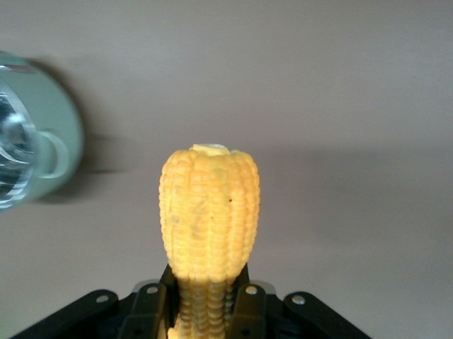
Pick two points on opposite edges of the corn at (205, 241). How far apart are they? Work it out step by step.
True span: about 4.4 cm
Edge pixels: (163, 241), (253, 241)
Apparent span = 253 - 163 = 90 px
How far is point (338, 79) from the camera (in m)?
0.463
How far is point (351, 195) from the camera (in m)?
0.515
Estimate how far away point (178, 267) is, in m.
0.131
